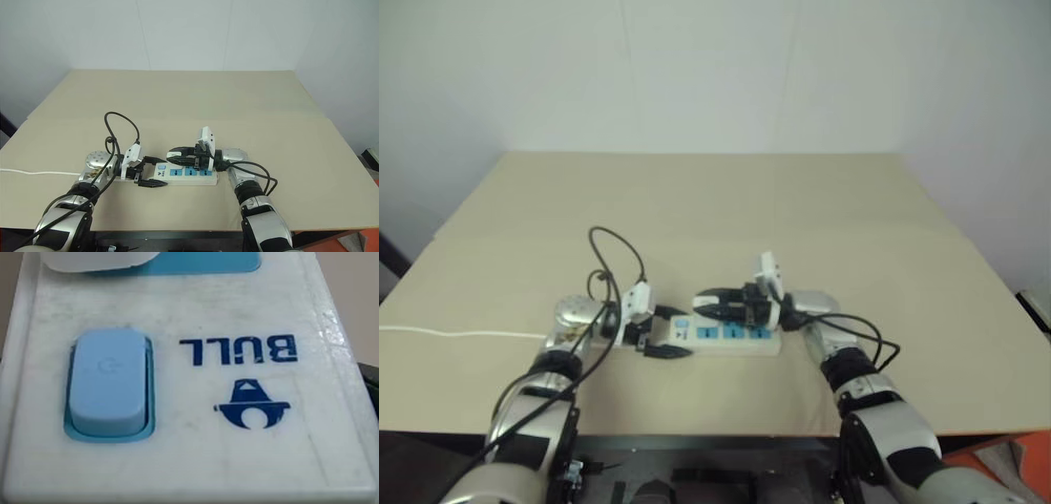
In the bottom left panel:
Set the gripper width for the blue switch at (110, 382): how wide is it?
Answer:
I'd put it at 1.2 centimetres.
